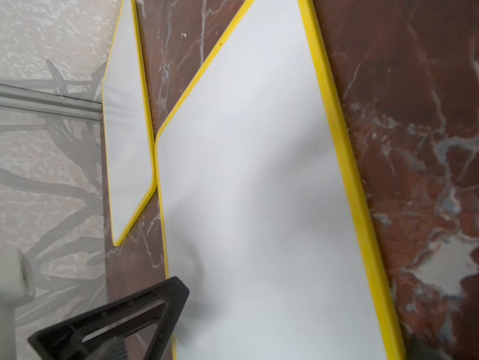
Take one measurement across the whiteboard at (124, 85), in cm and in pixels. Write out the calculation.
Actual span ≈ 29.7 cm
Opposite edges: (119, 12), (134, 221)
Span in the image = √((134 - 119)² + (221 - 12)²) = 210 px
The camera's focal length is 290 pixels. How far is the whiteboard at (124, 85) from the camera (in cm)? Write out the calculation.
Depth = focal length · actual span / span in the image = 290 · 29.7 / 210 = 41.0 cm
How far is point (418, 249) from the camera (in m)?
0.097
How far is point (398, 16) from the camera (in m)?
0.104
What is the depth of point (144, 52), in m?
0.348
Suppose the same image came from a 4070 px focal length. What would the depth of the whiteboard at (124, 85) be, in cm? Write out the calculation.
Depth = focal length · actual span / span in the image = 4070 · 29.7 / 210 = 575.6 cm
